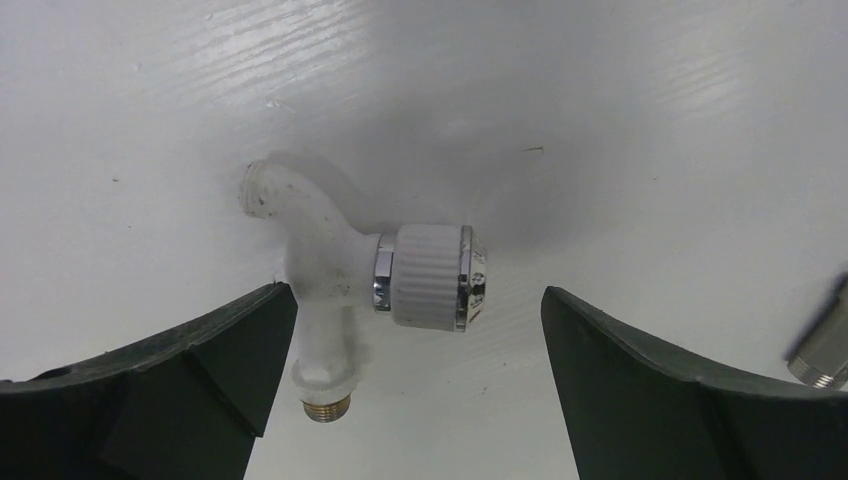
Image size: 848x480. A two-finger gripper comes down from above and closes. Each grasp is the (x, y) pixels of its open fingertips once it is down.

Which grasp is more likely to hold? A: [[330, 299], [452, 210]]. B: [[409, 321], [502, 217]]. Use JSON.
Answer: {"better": "B", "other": "too_narrow"}

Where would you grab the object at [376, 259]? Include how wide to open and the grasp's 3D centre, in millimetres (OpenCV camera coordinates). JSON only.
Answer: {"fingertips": [[272, 308], [499, 275]], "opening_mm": 90, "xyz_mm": [-17, 18, 170]}

